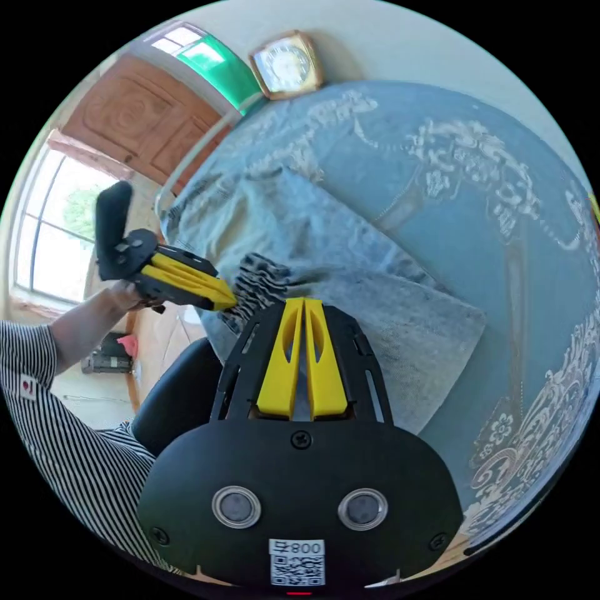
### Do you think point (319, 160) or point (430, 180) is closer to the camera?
Point (430, 180).

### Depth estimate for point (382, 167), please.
24.0 centimetres.

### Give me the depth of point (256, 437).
4.4 centimetres.

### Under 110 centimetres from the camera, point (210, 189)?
Yep.

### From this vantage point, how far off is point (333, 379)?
7.0 centimetres.

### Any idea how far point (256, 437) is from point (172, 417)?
40.7 centimetres.

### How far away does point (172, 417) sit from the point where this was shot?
27.6 centimetres.

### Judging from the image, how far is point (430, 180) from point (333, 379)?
33.3 centimetres.

